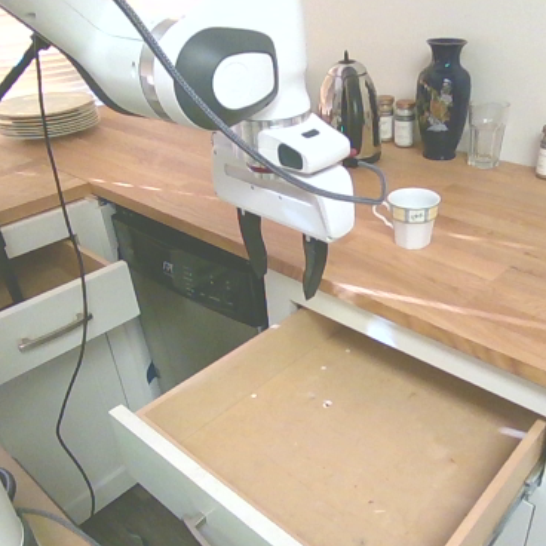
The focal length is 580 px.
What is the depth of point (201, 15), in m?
0.495
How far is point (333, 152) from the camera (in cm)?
58.5
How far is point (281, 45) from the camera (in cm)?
54.5
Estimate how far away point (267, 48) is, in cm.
51.3
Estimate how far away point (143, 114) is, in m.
0.551
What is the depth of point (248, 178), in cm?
66.8
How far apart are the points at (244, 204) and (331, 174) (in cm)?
14.4
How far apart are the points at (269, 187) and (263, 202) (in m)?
0.024
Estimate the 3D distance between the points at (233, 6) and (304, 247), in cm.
25.7
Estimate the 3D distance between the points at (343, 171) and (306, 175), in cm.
4.2
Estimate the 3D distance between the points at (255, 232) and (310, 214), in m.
0.121
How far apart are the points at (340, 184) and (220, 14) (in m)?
0.192
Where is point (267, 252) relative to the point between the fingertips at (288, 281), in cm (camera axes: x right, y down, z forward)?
-2.8, -3.7, 1.2
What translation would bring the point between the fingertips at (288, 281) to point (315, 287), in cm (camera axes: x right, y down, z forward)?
3.5, 0.8, -3.5
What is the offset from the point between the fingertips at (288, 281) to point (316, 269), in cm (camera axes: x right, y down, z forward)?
3.8, -1.3, -5.2
